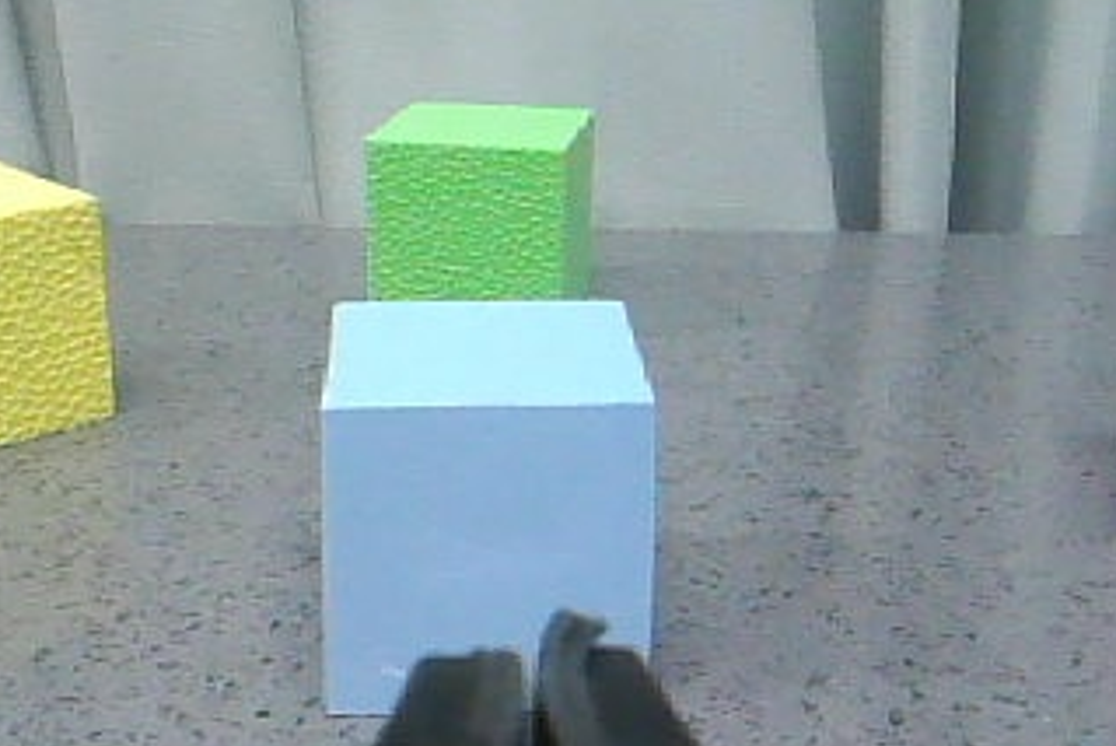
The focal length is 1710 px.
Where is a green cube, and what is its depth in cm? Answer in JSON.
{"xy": [477, 187], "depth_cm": 50.3}
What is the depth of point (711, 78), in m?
0.632
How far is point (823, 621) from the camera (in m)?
0.349
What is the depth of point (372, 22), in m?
0.635
